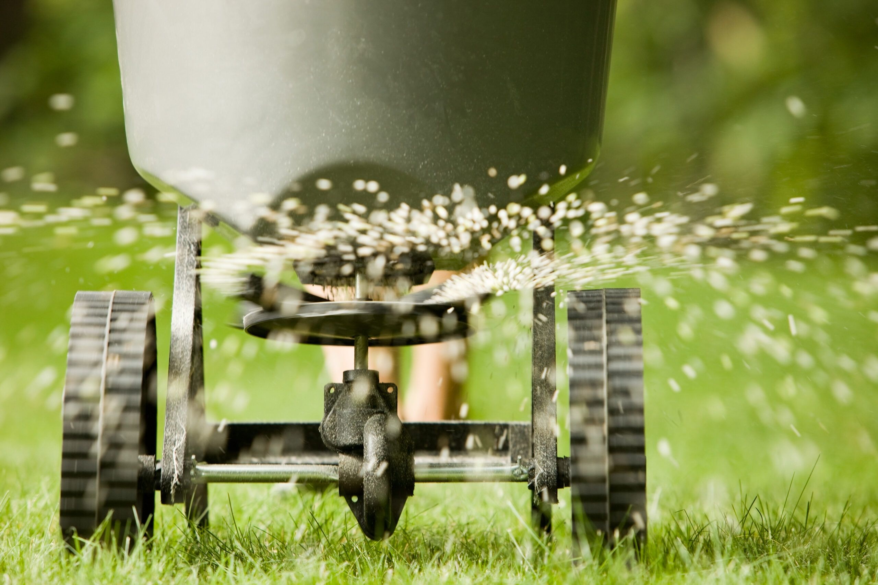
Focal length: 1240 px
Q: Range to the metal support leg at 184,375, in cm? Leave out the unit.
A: 110.4
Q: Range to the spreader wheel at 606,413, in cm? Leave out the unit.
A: 106.1
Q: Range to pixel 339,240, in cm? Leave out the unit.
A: 112.7
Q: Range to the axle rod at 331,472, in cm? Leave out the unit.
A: 109.1
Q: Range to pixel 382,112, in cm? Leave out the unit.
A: 105.9
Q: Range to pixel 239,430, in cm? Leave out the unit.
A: 132.5
